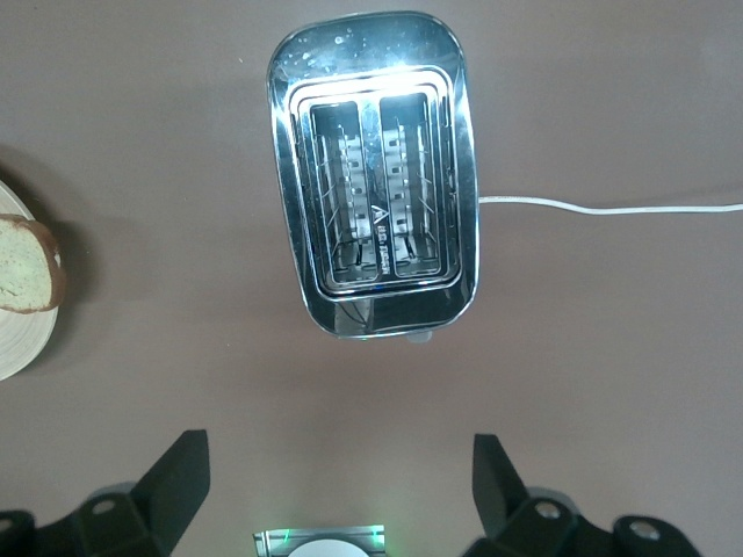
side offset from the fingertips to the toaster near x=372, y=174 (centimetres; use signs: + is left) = -1.1
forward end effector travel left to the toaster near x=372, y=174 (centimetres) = 20.1
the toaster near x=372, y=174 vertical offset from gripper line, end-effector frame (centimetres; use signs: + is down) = -11.9
